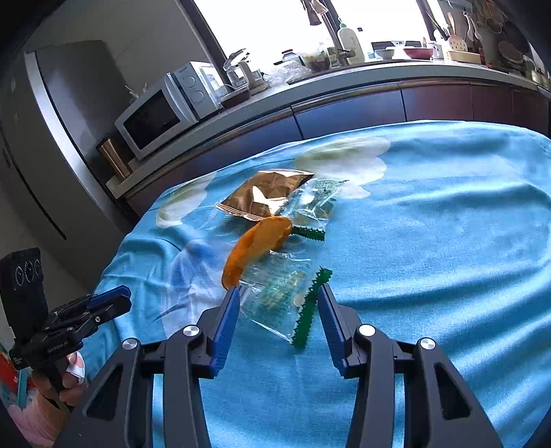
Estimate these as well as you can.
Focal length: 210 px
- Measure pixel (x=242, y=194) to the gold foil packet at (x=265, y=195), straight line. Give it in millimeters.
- 33 mm.
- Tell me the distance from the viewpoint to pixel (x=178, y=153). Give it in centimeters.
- 60.3 cm.
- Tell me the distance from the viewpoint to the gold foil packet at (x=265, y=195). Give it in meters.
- 0.253 m.
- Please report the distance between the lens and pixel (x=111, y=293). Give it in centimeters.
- 17.3 cm.
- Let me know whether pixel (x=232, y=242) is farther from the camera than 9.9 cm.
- Yep.
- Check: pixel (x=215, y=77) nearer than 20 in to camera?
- Nope.
